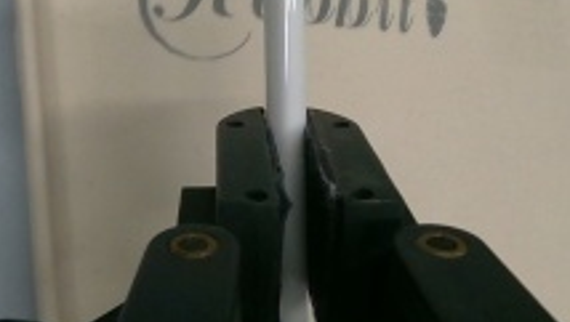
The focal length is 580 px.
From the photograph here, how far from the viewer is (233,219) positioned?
7.7 cm

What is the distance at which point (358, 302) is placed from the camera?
0.08m

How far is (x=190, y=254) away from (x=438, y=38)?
0.13m

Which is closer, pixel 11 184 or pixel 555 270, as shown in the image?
pixel 11 184

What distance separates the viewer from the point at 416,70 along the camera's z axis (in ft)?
0.56

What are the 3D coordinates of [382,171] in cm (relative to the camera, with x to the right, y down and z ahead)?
(1.4, 0.2, 8.7)

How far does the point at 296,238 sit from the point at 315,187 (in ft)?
0.04

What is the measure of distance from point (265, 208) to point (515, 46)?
0.499ft

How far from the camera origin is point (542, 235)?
189 millimetres

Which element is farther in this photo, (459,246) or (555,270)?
(555,270)

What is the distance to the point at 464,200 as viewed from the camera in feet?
0.56

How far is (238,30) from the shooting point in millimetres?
141

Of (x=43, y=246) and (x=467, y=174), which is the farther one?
(x=467, y=174)

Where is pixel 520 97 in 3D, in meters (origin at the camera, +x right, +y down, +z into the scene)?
(0.077, -0.021, 0.196)

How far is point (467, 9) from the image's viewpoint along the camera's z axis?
7.45 inches

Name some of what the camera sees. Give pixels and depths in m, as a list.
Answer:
- beige tray (547, 134): 0.200 m

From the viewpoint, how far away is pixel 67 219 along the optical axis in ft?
0.37

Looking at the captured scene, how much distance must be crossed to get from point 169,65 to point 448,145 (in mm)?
87
